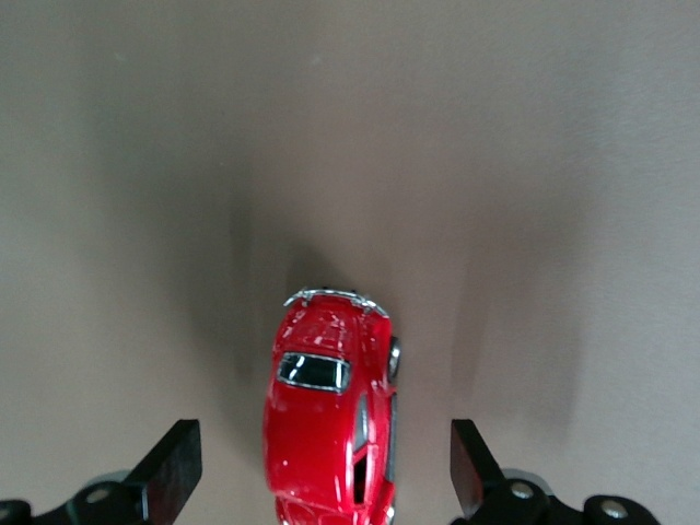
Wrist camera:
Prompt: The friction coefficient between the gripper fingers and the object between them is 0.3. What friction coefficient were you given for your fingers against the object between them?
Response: The friction coefficient I was given is 0.3.

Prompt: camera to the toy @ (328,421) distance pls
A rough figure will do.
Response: 132 mm

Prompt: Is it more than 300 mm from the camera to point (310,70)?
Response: no

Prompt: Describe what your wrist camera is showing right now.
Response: A shiny red toy car with rounded bodywork and silver trim sits on a plain, light greyish surface, partly cut off by the bottom edge of the view. Two black gripper fingers are visible at the lower left and lower right, on either side of the car. Soft shadows fall across the surface, and nothing else is in view.

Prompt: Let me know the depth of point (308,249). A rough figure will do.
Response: 164 mm

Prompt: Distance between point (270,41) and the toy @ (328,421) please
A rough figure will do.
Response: 134 mm

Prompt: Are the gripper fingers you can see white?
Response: No, they're black.

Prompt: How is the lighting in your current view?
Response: The lighting is soft and fairly dim, with blurry shadows on the surface.

